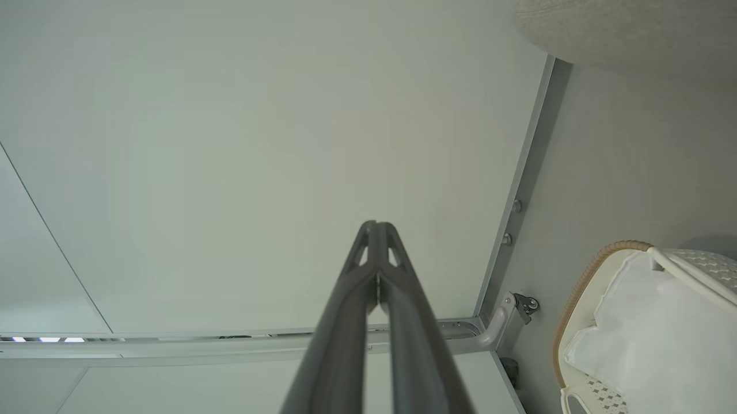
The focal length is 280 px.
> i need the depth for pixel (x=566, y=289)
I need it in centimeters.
62cm.
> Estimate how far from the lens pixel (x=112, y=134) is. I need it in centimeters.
56cm.
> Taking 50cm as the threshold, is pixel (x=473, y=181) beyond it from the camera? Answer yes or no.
Yes.
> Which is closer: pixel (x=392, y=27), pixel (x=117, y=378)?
Pixel (x=392, y=27).
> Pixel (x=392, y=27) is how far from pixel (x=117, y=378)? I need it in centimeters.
107cm.
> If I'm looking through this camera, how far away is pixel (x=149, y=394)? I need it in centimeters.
68cm.
